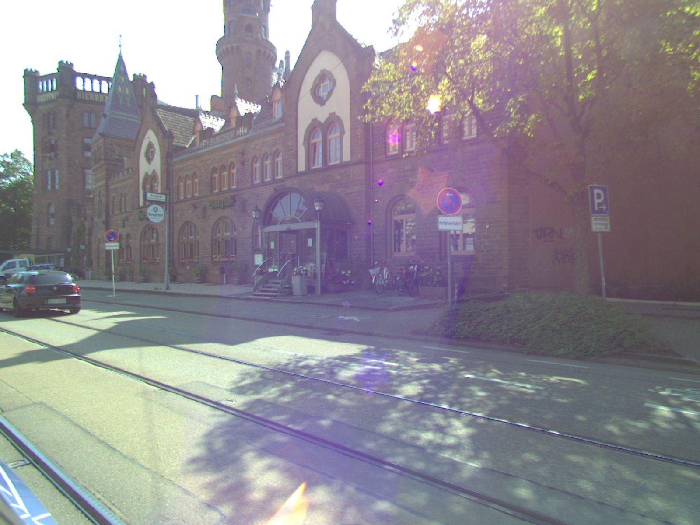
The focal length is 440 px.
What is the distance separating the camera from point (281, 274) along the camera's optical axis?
19173 mm

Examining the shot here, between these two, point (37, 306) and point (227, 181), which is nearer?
point (37, 306)

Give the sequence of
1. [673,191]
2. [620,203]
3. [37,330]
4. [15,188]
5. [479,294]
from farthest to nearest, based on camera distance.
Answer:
[15,188], [673,191], [620,203], [479,294], [37,330]

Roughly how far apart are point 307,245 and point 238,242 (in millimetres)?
5670

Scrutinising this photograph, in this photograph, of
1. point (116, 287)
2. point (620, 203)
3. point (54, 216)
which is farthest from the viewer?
point (54, 216)

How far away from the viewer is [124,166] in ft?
122

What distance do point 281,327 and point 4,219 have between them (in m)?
80.2

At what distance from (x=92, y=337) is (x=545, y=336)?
9303 mm

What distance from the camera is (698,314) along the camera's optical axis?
10973mm

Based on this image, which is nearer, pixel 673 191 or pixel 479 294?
pixel 479 294

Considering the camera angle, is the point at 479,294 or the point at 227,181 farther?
the point at 227,181

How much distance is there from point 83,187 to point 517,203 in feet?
164

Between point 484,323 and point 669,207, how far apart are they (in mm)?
14305

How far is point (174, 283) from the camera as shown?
29.1 metres

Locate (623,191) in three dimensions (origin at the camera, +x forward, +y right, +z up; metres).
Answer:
(16.77, 10.56, 2.65)

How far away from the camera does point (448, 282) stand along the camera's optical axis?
14.6 meters

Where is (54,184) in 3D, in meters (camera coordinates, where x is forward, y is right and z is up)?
(49.81, -33.55, 8.65)

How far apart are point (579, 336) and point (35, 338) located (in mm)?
11092

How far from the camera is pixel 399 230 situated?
20.1m

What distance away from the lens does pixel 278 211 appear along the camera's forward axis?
19419mm

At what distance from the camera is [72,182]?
48788 mm

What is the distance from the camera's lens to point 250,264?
23.9 m

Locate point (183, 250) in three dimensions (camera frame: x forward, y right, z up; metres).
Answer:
(29.10, -11.10, 0.76)
